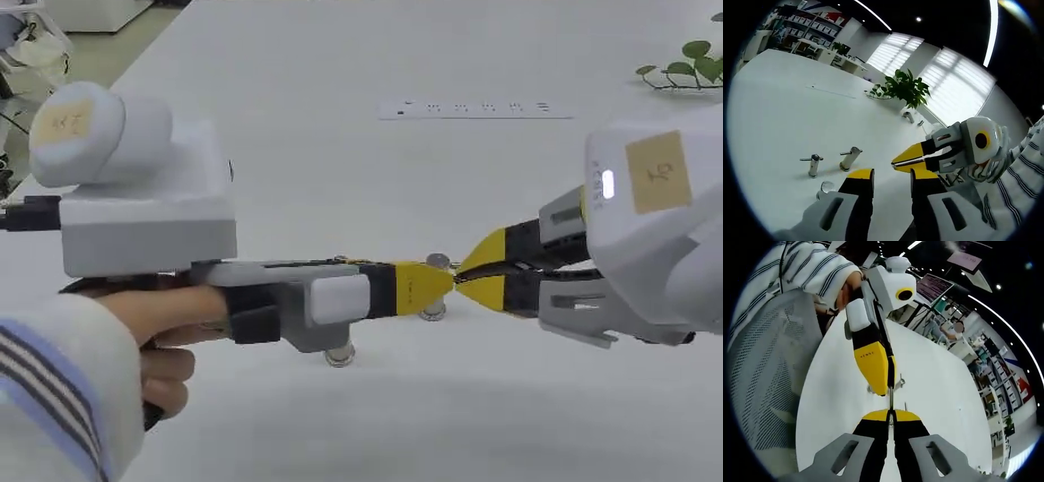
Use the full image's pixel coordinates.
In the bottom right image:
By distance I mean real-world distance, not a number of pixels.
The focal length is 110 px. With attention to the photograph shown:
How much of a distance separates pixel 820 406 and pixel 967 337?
5947 millimetres

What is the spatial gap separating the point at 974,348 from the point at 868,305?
15.088ft

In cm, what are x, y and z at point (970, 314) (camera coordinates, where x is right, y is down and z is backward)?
(433.3, -256.1, -396.9)

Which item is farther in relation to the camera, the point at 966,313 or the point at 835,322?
the point at 966,313

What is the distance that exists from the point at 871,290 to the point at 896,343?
322 millimetres

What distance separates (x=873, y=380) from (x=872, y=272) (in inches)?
5.53

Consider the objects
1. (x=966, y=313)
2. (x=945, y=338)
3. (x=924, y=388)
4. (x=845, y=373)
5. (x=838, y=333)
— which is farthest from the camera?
(x=966, y=313)

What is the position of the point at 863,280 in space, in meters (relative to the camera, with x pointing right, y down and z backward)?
(-0.036, -0.117, -0.114)

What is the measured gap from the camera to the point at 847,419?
6.98 inches

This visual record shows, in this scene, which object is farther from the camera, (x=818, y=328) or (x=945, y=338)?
(x=945, y=338)

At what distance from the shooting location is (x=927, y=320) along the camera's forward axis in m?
2.058

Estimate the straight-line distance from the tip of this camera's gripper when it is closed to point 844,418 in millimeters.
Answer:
116

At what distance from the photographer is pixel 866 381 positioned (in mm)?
255

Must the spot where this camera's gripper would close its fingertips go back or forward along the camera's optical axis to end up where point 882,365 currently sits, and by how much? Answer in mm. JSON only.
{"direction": "back", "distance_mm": 26}

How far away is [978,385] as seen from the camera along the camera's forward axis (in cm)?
326.7

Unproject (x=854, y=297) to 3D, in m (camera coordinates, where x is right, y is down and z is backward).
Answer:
(-0.040, -0.077, -0.103)

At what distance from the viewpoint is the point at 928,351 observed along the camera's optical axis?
21.52 inches

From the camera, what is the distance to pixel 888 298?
13.3cm

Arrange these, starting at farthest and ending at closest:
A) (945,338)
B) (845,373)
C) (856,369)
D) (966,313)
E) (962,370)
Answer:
(966,313), (945,338), (962,370), (856,369), (845,373)

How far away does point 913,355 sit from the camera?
17.14 inches

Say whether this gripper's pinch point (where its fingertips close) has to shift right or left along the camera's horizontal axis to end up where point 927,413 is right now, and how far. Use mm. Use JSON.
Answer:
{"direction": "right", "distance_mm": 113}

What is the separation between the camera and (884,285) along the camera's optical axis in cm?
10.9

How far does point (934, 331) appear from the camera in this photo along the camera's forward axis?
6.321 ft

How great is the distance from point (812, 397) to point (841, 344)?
17.1 centimetres

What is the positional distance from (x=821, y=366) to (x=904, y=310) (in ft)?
7.864

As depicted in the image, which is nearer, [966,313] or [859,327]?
[859,327]

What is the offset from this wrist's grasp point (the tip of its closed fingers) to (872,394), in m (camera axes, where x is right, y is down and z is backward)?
(-0.043, 0.015, -0.116)
